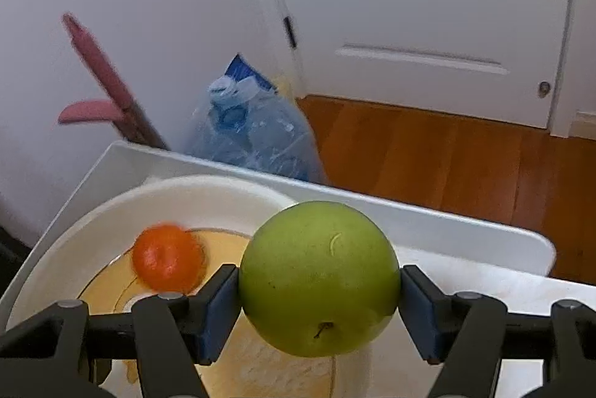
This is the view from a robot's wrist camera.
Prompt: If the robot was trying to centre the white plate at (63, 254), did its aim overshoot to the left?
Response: no

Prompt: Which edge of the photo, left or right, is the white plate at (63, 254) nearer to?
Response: left

